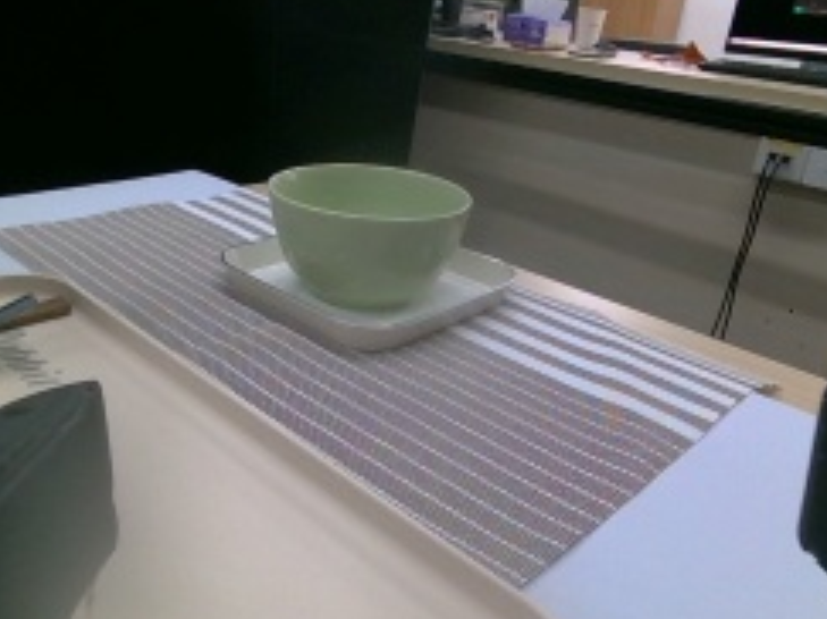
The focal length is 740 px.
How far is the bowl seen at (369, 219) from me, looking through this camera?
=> It's 38.6cm away.
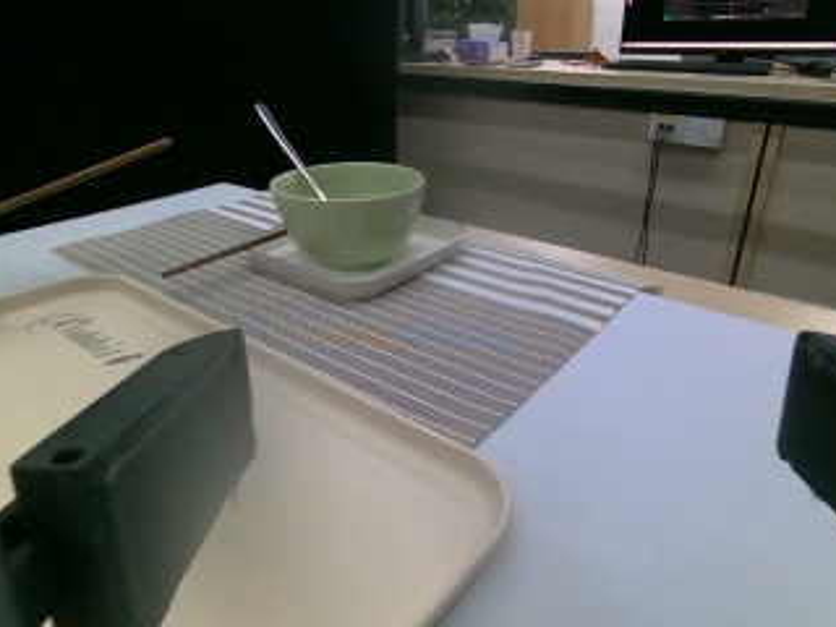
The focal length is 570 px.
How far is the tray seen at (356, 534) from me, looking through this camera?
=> It's 22.0cm away.
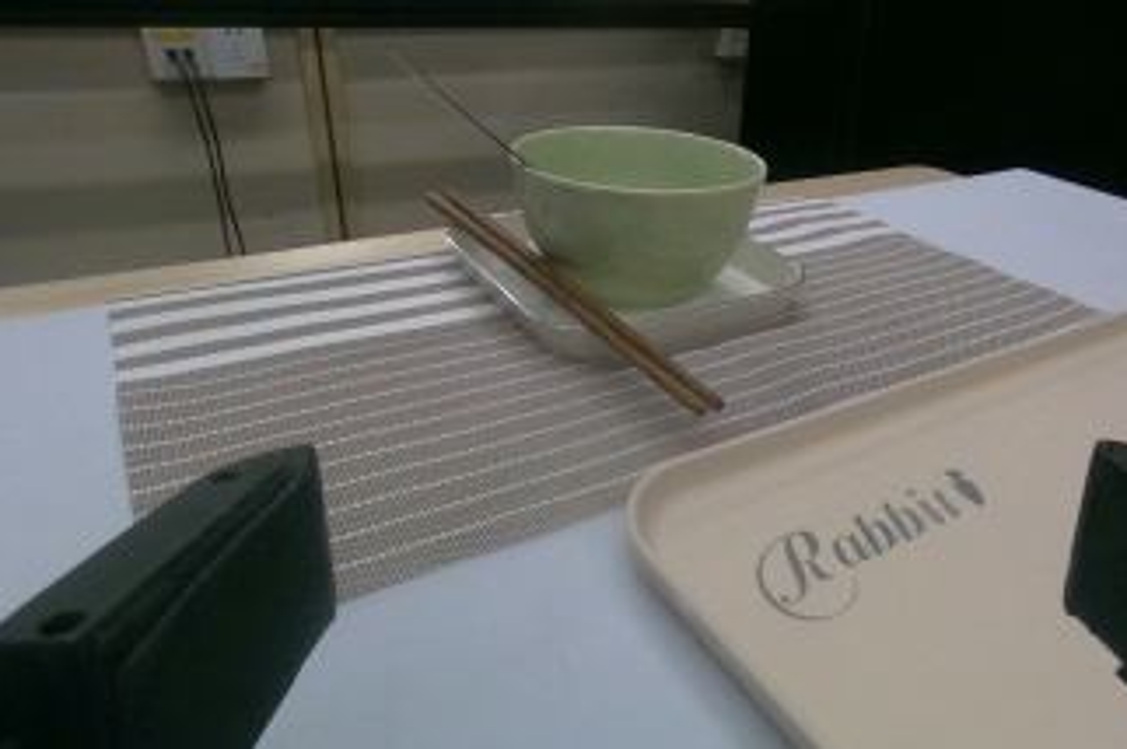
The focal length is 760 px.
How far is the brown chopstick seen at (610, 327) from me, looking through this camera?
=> It's 31.6cm away.
